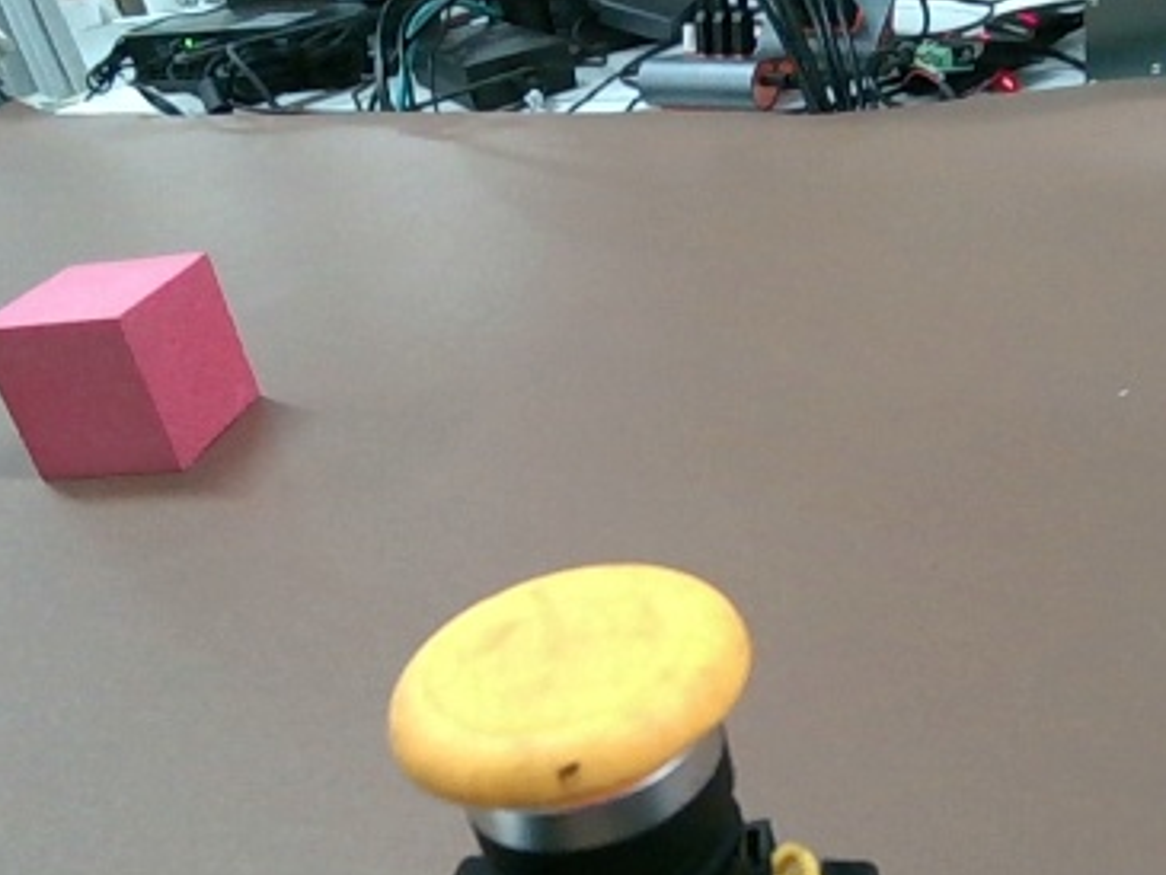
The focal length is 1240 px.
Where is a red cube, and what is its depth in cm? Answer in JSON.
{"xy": [119, 368], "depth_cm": 41.2}
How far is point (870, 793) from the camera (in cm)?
25.5
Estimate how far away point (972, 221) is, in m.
0.528
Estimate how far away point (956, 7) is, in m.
0.912
